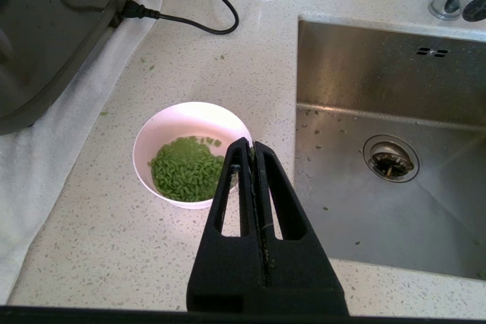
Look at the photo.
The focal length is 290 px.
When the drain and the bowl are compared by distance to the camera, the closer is the bowl.
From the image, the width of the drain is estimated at 10.5 cm.
